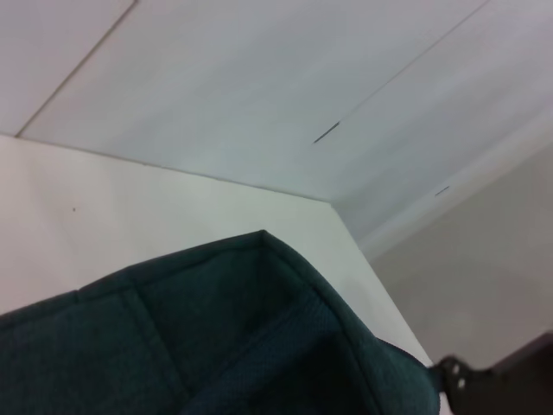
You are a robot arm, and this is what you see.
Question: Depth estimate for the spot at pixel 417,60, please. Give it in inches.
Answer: The depth of the spot at pixel 417,60 is 24.5 in.

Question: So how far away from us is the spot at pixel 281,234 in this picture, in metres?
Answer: In this image, the depth of the spot at pixel 281,234 is roughly 0.713 m.

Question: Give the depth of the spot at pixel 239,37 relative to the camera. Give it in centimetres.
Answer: Along the camera's viewing axis, the spot at pixel 239,37 is 44.4 cm out.

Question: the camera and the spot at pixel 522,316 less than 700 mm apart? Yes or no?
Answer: No.

